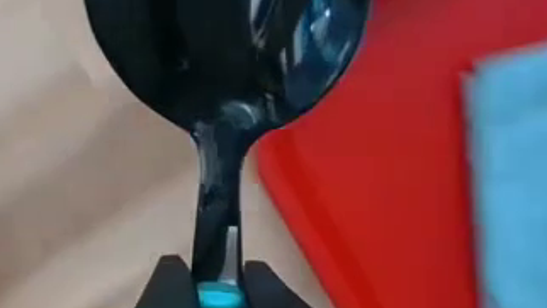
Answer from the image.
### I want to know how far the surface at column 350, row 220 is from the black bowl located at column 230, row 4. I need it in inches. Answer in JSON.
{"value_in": 8.4}

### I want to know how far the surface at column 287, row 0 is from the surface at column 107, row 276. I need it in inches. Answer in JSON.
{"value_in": 9.0}

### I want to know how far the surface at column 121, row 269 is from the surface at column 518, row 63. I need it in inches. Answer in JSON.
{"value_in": 8.8}

